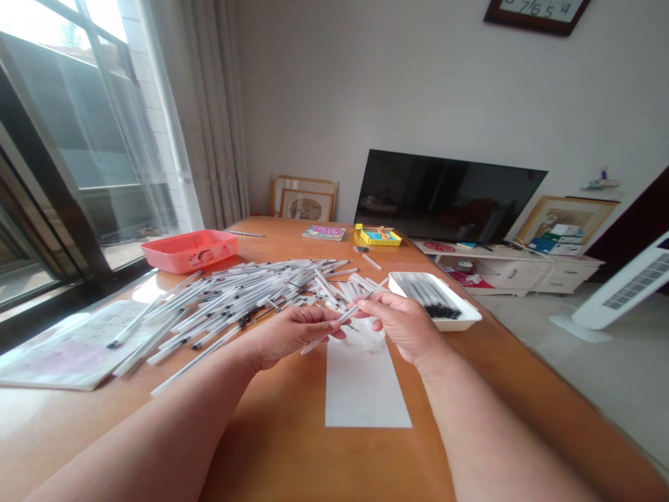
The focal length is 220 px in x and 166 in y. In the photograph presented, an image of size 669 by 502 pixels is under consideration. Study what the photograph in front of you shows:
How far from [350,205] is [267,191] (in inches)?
27.05

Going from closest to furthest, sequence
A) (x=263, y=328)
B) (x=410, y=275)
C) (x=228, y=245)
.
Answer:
1. (x=263, y=328)
2. (x=410, y=275)
3. (x=228, y=245)

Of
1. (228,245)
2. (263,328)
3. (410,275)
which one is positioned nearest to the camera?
(263,328)

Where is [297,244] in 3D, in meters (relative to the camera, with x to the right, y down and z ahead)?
(-0.142, -0.034, 0.858)

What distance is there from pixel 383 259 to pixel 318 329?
52.7cm

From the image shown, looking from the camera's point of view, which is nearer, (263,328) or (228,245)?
(263,328)

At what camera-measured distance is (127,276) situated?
0.927m

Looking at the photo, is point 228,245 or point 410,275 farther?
point 228,245

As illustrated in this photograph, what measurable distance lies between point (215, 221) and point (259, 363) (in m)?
1.171

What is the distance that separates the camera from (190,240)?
67.4 cm

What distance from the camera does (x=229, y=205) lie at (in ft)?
4.085

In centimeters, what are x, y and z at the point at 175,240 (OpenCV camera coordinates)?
(-45.0, -3.8, 64.3)

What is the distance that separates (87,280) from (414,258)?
1.227m

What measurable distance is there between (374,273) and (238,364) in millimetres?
470

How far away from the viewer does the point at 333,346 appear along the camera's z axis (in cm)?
36.3

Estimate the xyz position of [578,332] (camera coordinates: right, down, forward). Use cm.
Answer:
(191.5, 85.0, 167.6)

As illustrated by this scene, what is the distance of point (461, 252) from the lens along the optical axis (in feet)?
6.068

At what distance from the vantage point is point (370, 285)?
560 millimetres

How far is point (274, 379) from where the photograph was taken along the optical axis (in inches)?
11.70

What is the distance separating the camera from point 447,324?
0.405m

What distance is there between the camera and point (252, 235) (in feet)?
2.988

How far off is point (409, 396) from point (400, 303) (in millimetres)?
163
